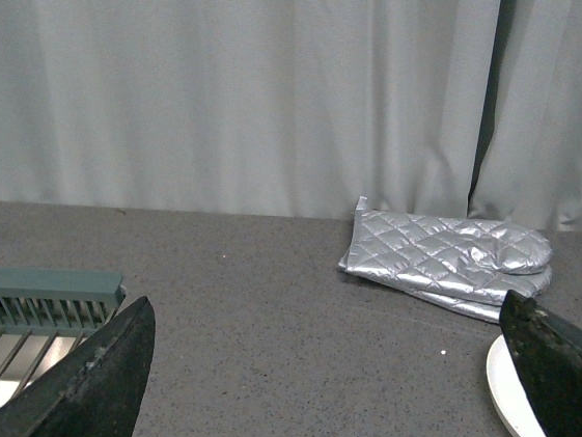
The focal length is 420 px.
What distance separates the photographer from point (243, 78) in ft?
1.833

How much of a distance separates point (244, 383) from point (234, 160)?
33.6 cm

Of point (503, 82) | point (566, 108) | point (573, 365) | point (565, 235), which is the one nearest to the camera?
point (573, 365)

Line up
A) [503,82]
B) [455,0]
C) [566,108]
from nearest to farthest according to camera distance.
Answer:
[455,0] → [503,82] → [566,108]

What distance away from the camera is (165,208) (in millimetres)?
670

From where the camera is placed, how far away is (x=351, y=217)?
2.144 ft

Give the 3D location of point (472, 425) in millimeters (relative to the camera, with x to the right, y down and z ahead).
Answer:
(164, 187, 370)

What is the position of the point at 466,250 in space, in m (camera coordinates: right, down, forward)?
(0.227, 0.042, 0.538)

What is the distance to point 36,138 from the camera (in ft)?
2.035

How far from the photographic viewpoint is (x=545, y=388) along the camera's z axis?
3.28 inches

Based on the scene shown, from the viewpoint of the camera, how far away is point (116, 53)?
55.1cm

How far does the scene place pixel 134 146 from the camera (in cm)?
61.9

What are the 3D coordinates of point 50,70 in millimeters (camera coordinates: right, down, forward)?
(-332, -204, 566)

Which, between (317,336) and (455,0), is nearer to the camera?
(317,336)

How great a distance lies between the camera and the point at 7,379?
1.374ft

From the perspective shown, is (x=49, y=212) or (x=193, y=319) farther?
(x=49, y=212)

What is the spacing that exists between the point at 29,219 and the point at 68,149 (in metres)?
0.125

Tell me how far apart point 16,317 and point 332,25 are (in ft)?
1.726

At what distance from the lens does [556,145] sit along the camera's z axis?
23.71 inches

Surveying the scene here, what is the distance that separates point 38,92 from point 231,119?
27.8cm

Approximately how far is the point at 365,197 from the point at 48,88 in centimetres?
48.5

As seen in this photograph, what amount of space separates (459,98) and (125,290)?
491mm

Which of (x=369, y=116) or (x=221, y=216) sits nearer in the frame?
(x=369, y=116)
